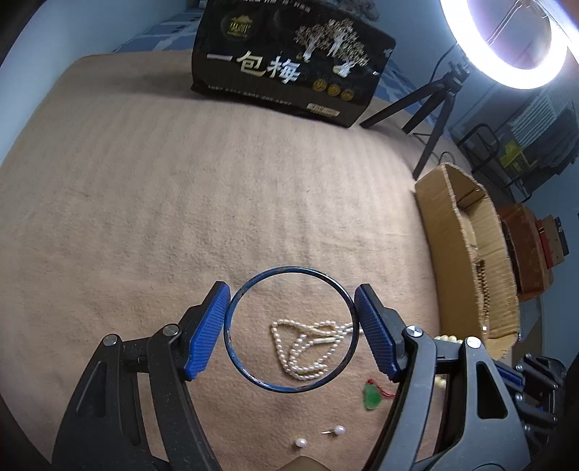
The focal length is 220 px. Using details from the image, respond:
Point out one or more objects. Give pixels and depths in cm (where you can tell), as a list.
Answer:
- black bag (289, 62): 20.8 cm
- pendant (372, 397): 14.8 cm
- tripod (430, 108): 28.7 cm
- white pearl necklace (303, 344)
- blue bangle (231, 311)

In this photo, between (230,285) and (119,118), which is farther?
(119,118)

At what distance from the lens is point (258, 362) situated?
0.139 meters

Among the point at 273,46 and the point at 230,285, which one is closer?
the point at 230,285

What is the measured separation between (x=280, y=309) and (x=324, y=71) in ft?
0.868

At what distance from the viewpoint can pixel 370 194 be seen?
24.9cm

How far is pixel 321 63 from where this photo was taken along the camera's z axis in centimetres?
21.3

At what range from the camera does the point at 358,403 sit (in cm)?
14.3

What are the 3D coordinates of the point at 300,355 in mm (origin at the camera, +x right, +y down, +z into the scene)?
(8, 95, 150)

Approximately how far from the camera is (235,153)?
0.210 metres

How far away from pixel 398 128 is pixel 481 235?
0.258 metres

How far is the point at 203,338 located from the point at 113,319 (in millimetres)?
104

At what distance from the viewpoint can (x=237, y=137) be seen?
0.723 feet

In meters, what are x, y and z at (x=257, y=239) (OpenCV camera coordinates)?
(-0.027, 0.008, 0.180)

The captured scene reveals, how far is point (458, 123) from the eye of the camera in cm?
148.2

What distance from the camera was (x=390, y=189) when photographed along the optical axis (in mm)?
268

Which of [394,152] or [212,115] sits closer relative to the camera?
[212,115]

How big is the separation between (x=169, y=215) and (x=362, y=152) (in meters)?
0.250
